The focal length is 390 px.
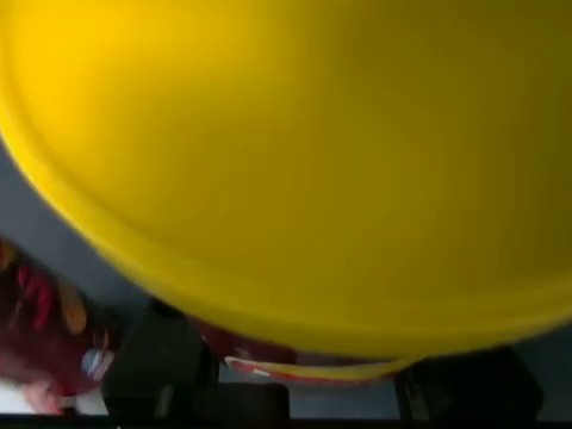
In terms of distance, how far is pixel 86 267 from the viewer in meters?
0.30

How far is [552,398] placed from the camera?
266 mm

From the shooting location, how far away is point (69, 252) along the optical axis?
0.30 m

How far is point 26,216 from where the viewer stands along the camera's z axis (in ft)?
1.05

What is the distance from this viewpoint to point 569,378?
27.5 centimetres

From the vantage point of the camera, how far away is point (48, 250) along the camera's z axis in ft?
1.00
